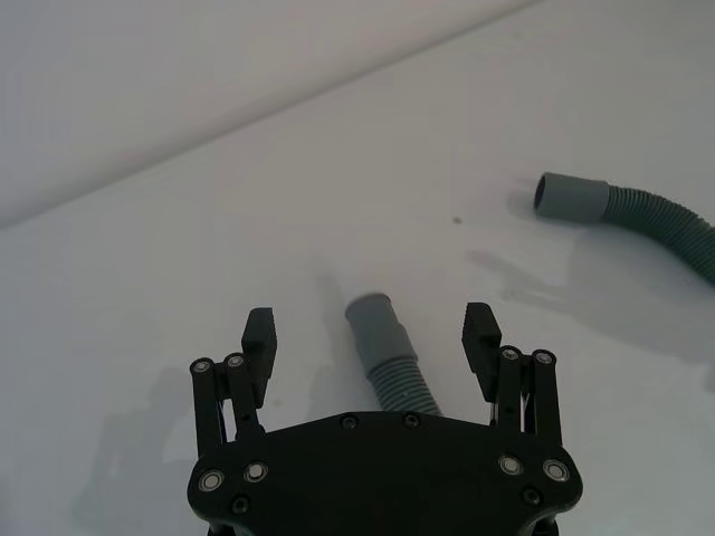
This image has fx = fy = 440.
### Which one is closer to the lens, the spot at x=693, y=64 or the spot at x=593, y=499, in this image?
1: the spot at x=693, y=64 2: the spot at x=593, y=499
2

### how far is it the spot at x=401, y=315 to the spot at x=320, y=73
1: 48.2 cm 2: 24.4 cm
2

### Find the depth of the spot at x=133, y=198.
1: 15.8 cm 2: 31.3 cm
2

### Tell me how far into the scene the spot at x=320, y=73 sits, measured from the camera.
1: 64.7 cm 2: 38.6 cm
2

